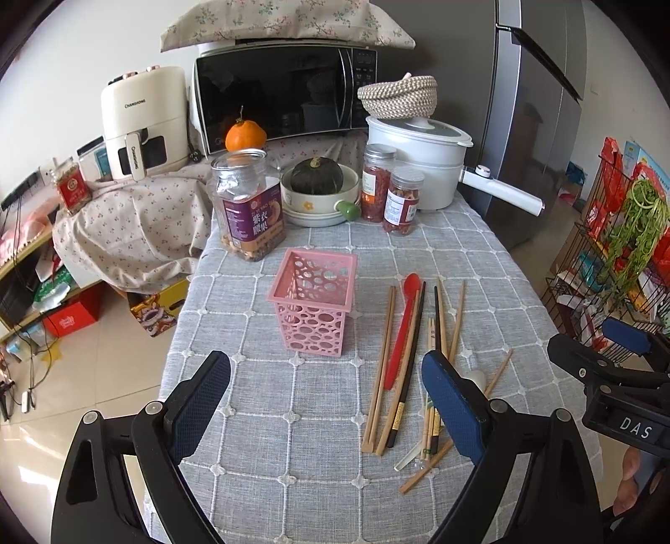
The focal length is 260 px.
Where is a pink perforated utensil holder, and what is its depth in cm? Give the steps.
Pixel: (310, 293)
Edges: (304, 352), (315, 250)
Apparent size = √((315 - 304)² + (352 - 250)²) = 103 px
Physical size ≈ 12.1 cm
Distance = focal length · physical size / apparent size = 260 · 12.1 / 103 = 30.5 cm
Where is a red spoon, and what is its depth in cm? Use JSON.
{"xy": [413, 282], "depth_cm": 38.3}
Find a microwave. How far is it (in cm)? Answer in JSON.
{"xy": [294, 87], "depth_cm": 48.3}
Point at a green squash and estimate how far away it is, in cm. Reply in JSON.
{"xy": [317, 174], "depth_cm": 44.0}
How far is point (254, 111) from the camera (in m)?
0.486
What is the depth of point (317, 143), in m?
0.657
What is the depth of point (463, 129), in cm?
55.7
